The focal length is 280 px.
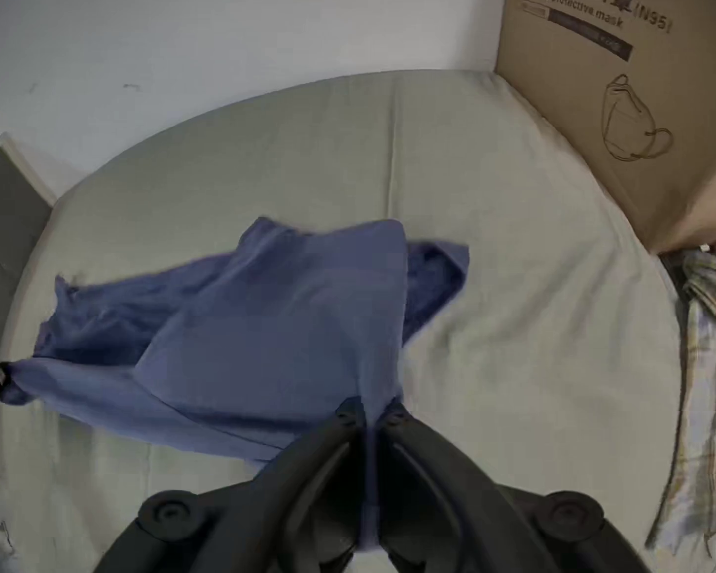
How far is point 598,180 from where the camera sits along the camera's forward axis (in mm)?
309

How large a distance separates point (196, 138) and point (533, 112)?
68.7 cm

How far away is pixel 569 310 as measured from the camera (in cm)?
22.2

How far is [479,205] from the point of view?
293 millimetres

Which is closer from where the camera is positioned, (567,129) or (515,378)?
(515,378)

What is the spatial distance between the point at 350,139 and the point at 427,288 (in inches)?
10.69

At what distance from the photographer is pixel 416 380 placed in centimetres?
21.4

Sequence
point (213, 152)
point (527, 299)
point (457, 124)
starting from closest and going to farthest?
1. point (527, 299)
2. point (457, 124)
3. point (213, 152)

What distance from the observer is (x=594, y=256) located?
0.803 feet

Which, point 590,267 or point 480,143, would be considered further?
point 480,143

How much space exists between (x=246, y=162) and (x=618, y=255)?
536mm

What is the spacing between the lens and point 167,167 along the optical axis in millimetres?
438

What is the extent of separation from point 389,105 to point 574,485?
582 mm

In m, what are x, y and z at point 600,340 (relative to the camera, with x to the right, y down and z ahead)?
(0.237, 0.054, 0.202)

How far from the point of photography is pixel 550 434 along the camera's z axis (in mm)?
175

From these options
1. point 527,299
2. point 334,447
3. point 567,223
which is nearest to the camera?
point 334,447

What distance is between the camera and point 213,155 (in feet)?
1.384

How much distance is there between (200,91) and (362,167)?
53.8 centimetres

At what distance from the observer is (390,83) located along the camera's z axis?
484 millimetres

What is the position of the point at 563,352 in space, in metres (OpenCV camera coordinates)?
(0.186, 0.061, 0.205)

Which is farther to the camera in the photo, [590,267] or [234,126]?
[234,126]

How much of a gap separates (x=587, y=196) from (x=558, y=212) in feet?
0.256

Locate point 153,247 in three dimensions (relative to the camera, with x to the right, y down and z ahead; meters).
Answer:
(-0.293, -0.054, 0.330)
